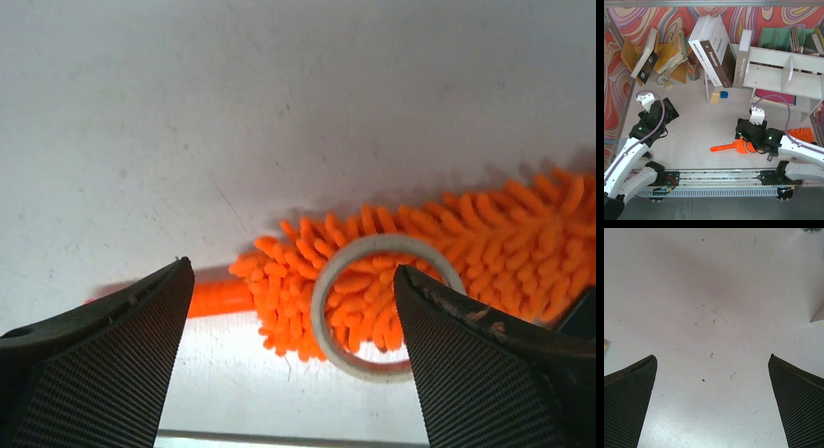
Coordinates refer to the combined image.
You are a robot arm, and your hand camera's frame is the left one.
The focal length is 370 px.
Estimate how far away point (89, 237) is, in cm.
29.0
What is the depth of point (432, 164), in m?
0.250
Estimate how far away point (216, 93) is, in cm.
26.9
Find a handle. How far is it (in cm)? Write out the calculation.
Pixel: (219, 299)
Opposite edges: (217, 280), (221, 314)
Apparent size = √((221 - 217)² + (314 - 280)²) = 34 px
Real size ≈ 2.4 cm
Depth = focal length · real size / apparent size = 370 · 2.4 / 34 = 26.1 cm
